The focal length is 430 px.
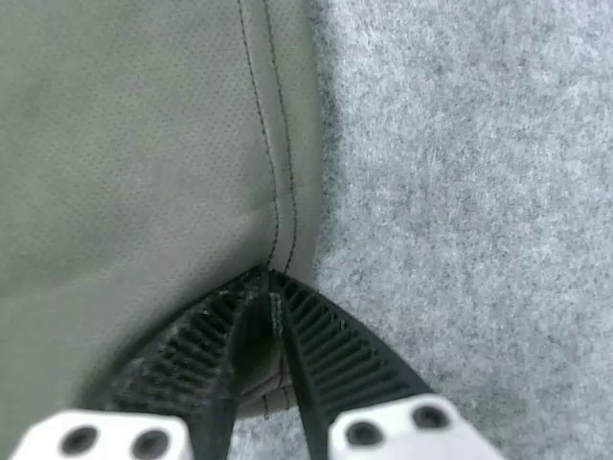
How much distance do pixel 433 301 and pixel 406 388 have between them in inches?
2.45

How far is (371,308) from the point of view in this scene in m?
0.141

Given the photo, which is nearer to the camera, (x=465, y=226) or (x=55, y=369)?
(x=55, y=369)

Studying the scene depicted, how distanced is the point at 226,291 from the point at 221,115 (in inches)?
1.89

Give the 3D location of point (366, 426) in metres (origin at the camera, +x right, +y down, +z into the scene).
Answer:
(0.011, 0.036, 0.077)

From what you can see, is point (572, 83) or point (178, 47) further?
point (572, 83)

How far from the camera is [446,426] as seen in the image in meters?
0.077

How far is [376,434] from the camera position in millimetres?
76

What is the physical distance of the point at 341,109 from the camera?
137 millimetres

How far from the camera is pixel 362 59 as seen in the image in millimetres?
138

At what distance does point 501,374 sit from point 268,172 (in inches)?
4.16

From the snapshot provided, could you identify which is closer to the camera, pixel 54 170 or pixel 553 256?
pixel 54 170

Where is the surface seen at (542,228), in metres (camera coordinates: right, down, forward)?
(0.083, 0.002, 0.151)

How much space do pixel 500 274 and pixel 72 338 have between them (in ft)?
0.438

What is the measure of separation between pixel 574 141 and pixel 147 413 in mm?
156

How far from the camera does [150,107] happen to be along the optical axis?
0.389 ft

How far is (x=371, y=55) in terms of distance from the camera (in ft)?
0.455

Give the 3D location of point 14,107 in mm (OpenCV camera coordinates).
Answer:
(-76, -31, 116)

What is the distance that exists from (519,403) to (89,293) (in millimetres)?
144

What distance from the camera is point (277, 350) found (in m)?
0.125

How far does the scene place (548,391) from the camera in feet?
0.501
